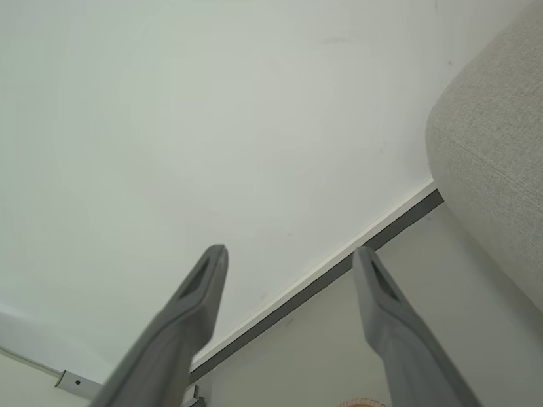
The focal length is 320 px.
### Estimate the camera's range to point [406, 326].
7.4 cm.

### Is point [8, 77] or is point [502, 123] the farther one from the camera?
Point [8, 77].

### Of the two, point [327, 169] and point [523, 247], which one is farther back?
Point [327, 169].

